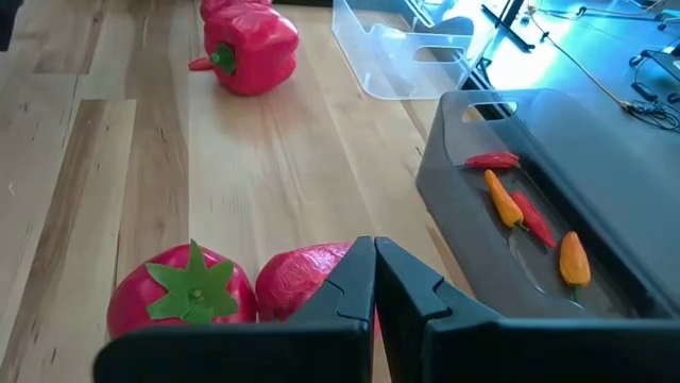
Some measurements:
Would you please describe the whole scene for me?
A wooden tabletop holds a red tomato-like item with a green star-shaped top, a wrinkled red item beside it, and red bell peppers farther back. On the right, a translucent grey bin contains small red and orange peppers, with a clear plastic bin behind it. Dark gripper fingers are visible at the bottom, and cables lie on the floor in the background.
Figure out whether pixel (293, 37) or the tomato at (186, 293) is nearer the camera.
the tomato at (186, 293)
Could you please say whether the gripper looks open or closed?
It looks closed.
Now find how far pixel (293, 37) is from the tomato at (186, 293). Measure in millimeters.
265 mm
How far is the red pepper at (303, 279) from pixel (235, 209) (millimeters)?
115 mm
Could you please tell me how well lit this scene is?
Brightly and clearly lit.
